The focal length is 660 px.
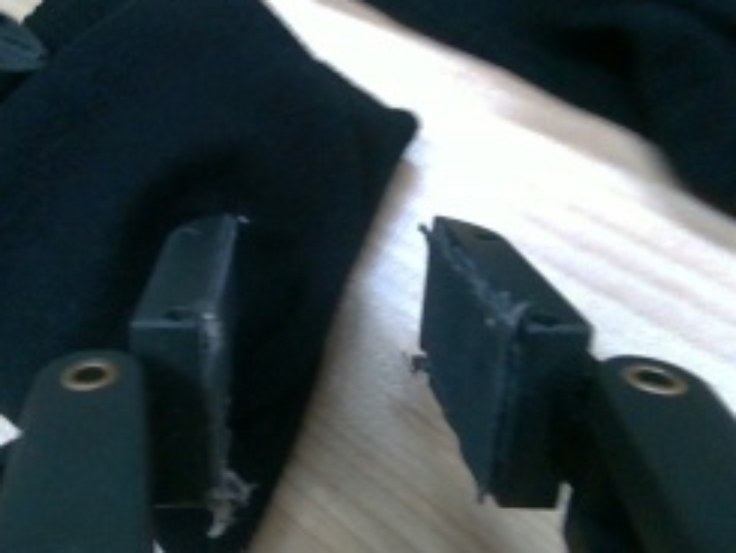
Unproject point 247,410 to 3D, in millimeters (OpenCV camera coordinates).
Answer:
(-19, 21, 100)

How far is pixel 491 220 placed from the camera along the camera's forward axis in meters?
0.133

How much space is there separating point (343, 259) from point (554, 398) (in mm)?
59

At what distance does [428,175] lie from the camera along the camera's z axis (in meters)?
0.138

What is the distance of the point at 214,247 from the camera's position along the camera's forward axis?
0.268 feet

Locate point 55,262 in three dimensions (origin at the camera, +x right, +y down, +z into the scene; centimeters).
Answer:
(-4.7, -0.2, 9.3)

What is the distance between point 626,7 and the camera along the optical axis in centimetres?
12.4

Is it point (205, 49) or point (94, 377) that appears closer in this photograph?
point (94, 377)

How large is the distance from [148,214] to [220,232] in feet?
0.062

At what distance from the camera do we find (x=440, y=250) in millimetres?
95

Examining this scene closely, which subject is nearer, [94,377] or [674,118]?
[94,377]

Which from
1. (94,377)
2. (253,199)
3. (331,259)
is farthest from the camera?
(331,259)

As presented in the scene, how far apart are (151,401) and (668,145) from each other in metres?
0.108

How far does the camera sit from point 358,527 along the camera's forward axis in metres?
0.110

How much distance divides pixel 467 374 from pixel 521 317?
0.048ft

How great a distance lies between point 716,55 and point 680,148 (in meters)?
0.017

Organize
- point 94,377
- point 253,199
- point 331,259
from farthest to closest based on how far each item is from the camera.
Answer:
point 331,259
point 253,199
point 94,377

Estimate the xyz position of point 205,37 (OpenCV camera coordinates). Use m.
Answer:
(-0.028, -0.041, 0.107)

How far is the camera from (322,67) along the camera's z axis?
0.116m

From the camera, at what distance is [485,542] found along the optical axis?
10.9 cm

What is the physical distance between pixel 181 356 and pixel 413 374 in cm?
6.2

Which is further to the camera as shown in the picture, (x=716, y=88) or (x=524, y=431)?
(x=716, y=88)

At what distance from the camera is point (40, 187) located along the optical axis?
4.05 inches
